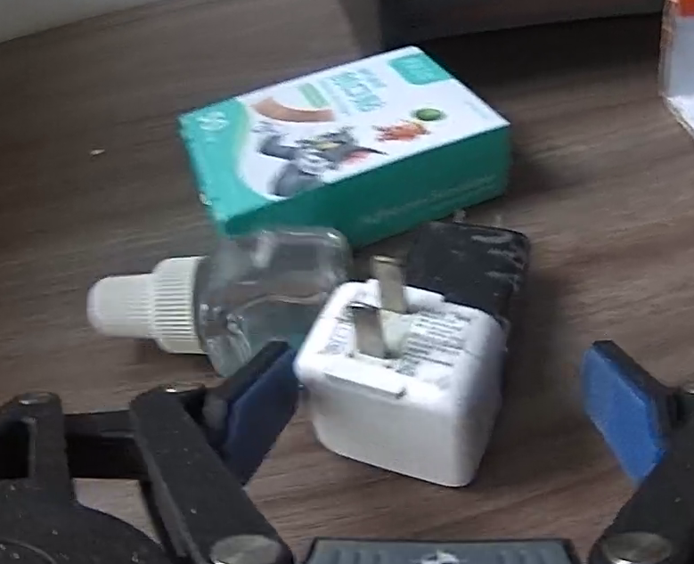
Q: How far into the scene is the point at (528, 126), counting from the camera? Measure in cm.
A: 26.1 centimetres.
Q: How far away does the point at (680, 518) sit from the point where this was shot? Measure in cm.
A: 6.4 centimetres.
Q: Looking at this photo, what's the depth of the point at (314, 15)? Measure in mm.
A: 366 millimetres.
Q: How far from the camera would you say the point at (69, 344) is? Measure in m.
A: 0.207 metres.
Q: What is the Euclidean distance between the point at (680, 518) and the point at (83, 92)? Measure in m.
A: 0.350 metres.
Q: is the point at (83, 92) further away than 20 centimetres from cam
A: Yes.
